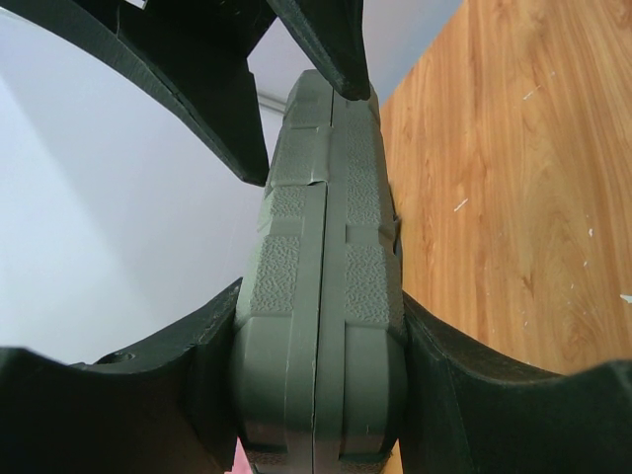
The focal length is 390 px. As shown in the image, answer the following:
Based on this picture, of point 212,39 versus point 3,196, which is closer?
point 212,39

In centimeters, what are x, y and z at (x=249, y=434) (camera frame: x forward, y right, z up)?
(9.2, -1.7, -4.7)

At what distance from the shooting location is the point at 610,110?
1.066ft

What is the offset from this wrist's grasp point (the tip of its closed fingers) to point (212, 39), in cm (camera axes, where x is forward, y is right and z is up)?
(2.8, -5.0, 11.2)

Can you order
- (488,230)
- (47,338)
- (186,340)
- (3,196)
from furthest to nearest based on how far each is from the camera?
(3,196), (47,338), (488,230), (186,340)

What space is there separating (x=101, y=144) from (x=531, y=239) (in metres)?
0.789

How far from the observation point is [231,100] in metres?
0.167

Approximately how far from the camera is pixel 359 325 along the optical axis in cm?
9.4

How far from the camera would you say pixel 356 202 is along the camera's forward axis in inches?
4.83

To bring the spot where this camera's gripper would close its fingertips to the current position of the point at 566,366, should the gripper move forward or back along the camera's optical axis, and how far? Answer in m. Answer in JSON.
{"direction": "forward", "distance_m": 0.154}

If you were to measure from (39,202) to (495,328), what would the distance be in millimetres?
773

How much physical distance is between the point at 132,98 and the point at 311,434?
921mm

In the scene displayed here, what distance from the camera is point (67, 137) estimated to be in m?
0.751

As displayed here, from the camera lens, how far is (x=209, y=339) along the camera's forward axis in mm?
86

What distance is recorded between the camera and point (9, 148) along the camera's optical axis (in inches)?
27.73

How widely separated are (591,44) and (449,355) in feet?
1.387

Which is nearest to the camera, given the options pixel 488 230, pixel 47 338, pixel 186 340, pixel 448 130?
pixel 186 340

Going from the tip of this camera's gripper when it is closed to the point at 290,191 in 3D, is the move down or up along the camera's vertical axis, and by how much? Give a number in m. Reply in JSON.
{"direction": "up", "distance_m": 0.035}

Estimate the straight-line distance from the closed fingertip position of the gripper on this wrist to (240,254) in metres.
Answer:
0.683

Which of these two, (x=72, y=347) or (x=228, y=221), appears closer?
(x=72, y=347)

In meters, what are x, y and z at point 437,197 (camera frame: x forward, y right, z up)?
(0.547, 0.164, 0.062)

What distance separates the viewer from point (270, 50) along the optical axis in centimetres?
83.0

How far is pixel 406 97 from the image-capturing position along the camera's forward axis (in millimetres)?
746

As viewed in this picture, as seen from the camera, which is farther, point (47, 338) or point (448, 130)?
point (47, 338)

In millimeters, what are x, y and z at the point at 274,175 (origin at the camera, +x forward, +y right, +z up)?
(133, -17, 23)

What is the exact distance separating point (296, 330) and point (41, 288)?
73.8cm

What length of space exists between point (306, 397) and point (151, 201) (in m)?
0.778
